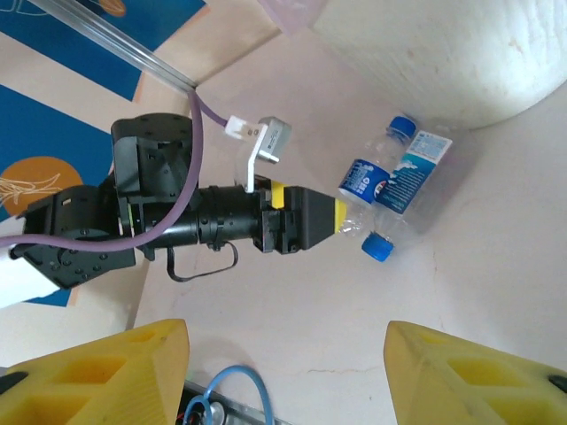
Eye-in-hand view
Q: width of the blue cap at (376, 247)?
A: 2.8 cm
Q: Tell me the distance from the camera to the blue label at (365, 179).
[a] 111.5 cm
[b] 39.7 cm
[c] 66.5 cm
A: b
